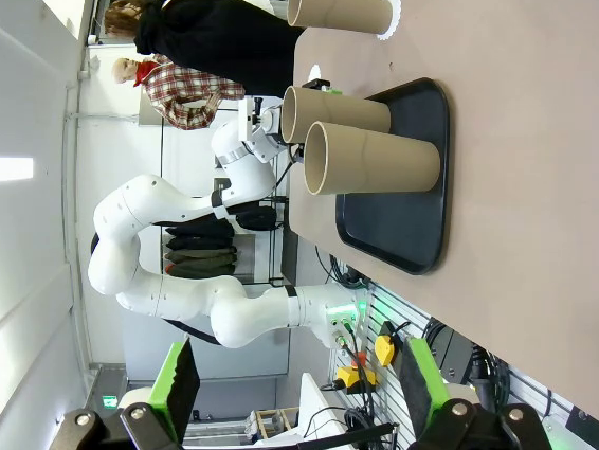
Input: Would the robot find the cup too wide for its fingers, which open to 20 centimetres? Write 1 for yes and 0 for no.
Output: 0
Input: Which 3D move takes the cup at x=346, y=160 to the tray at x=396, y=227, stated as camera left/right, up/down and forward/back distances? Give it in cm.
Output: Right 10.0 centimetres, down 6.6 centimetres, forward 15.6 centimetres.
